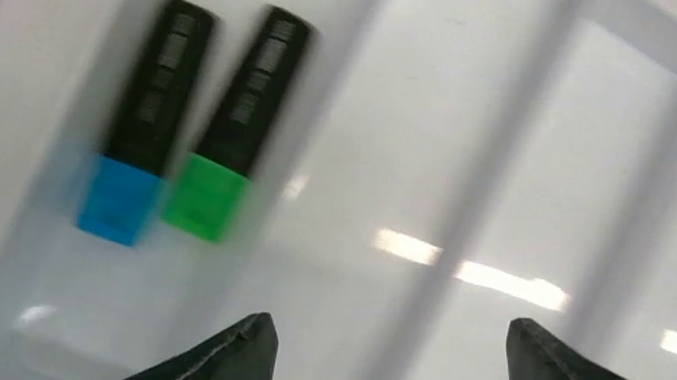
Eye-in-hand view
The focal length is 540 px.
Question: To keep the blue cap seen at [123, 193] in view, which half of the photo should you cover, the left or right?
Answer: right

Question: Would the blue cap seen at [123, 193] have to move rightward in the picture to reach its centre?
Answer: yes

